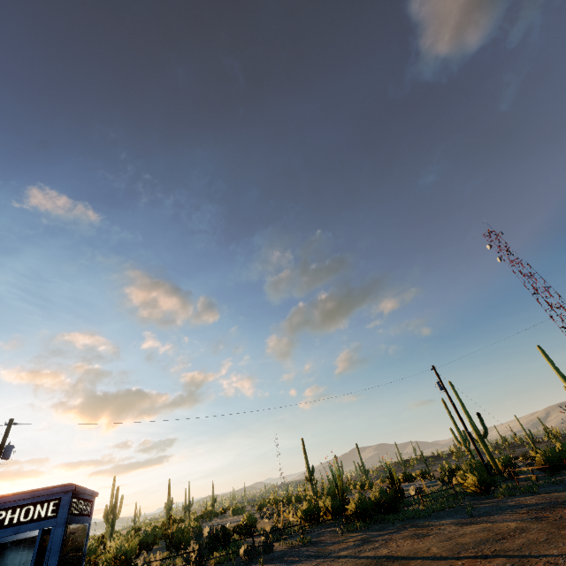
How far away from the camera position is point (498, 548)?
7875 millimetres

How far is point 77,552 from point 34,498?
851 mm

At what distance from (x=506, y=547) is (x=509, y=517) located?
16.3 feet

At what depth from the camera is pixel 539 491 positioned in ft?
51.3

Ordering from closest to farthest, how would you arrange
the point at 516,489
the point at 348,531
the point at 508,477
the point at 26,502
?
the point at 26,502
the point at 348,531
the point at 516,489
the point at 508,477

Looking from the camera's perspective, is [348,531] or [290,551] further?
[348,531]

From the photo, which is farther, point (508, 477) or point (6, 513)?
point (508, 477)

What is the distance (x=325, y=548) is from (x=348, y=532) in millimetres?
3597

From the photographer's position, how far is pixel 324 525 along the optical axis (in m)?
20.0

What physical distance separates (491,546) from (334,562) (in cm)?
521

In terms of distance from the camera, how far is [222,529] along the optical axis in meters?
17.4

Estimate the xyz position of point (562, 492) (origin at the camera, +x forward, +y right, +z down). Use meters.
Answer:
(14.38, 14.17, 10.62)

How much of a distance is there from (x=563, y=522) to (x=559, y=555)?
13.3 ft

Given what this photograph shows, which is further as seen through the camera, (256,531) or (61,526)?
(256,531)

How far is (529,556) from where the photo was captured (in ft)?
22.7

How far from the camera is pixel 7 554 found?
303 cm

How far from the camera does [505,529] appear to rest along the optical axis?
32.2 feet

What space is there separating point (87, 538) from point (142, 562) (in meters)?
15.0

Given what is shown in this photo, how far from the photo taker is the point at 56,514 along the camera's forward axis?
265 centimetres

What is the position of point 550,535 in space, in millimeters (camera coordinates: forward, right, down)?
(8172, 7725, 7291)

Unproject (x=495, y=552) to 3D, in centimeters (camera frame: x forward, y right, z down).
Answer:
(769, 578, 732)

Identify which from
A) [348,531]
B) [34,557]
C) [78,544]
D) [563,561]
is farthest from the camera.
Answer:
[348,531]

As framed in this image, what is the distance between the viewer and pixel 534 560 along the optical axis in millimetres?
6633
